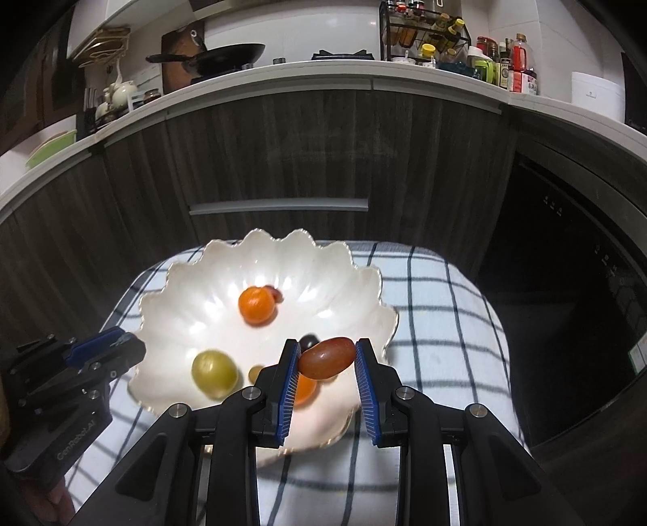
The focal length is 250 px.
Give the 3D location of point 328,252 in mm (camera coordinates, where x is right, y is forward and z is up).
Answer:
(3, 312, 34)

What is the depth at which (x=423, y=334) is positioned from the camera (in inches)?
10.90

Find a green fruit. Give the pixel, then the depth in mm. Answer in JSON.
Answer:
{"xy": [214, 372], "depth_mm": 202}

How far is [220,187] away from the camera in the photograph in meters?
0.67

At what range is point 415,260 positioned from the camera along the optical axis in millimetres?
374

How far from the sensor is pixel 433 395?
0.716 ft

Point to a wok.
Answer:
(218, 55)

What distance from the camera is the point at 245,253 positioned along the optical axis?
330 millimetres

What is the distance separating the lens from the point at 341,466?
0.17 m

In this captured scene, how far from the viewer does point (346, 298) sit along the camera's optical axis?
28.8 centimetres

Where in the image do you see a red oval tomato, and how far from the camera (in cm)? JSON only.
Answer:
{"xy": [326, 357], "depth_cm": 10.9}

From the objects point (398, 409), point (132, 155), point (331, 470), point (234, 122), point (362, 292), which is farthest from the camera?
point (132, 155)

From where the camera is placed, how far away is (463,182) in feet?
1.93

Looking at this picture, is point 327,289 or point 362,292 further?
point 327,289

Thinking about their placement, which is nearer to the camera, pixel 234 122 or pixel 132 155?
pixel 234 122

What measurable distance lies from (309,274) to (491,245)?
635 millimetres

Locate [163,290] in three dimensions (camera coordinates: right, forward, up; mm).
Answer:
(-205, 266, -13)

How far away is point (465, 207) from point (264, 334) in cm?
66.5

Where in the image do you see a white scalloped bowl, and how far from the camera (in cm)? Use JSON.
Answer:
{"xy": [182, 300], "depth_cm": 28.5}

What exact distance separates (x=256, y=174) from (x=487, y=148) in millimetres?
654

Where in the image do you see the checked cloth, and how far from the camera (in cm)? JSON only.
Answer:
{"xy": [437, 316], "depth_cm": 29.2}

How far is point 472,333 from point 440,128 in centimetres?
52.0
